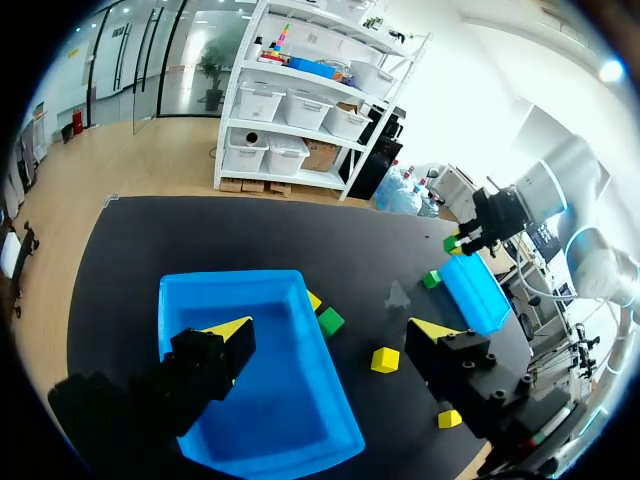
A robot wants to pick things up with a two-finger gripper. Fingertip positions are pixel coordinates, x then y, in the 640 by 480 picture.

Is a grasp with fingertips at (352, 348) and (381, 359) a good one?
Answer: No

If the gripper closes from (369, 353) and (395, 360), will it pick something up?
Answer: Yes

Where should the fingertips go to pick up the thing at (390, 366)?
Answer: [[371, 383], [391, 342]]

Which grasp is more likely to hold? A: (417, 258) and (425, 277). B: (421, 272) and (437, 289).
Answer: B

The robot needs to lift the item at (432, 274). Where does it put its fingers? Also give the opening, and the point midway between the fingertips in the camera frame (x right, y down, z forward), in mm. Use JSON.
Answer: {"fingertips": [[427, 268], [432, 295]], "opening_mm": 81, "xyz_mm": [235, 87, 450]}

